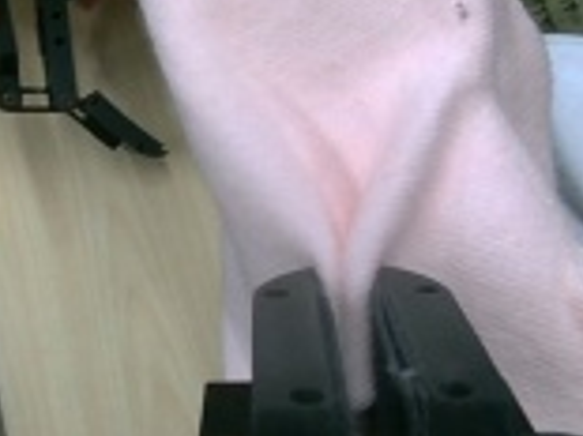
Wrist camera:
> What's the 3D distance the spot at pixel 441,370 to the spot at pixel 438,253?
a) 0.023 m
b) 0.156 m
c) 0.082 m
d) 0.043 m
d
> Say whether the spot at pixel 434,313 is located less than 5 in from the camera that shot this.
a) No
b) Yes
b
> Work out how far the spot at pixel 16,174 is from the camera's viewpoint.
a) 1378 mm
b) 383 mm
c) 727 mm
b
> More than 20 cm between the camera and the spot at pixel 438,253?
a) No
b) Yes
a
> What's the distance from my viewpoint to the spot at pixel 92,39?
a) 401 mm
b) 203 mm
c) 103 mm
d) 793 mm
a
